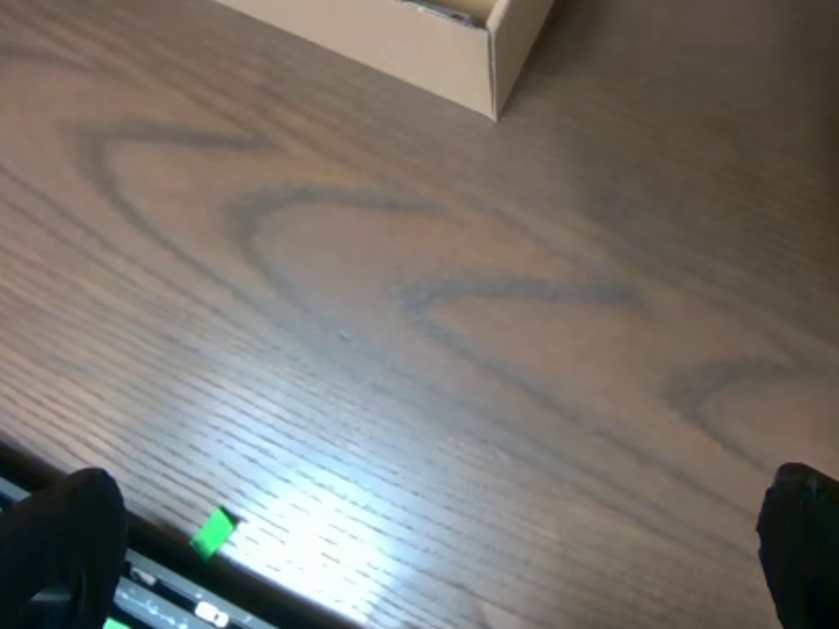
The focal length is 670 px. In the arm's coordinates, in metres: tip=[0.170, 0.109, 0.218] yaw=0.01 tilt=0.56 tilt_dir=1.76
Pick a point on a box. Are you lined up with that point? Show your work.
Box: at (459, 56)
Where the gripper would land: (484, 406)
Gap right in the image: about -0.008 m
Gap up in the image: about 0.143 m
Image right, in the arm's axes = (cos(yaw), sin(yaw)) = (cos(0.01), sin(0.01)) = (1.000, 0.010)
Image up, in the arm's axes = (-sin(yaw), cos(yaw)) = (-0.010, 1.000)
Move = gap right * image right + gap up * image up = -0.008 * (1.000, 0.010) + 0.143 * (-0.010, 1.000) = (-0.009, 0.143) m
Goal = tip + move = (0.170, 0.109) + (-0.009, 0.143) = (0.161, 0.252) m
Length of the move = sqrt((-0.009)^2 + 0.143^2) = 0.143 m
Lined up (within 0.02 m)? 0.143 >= 0.02, so no
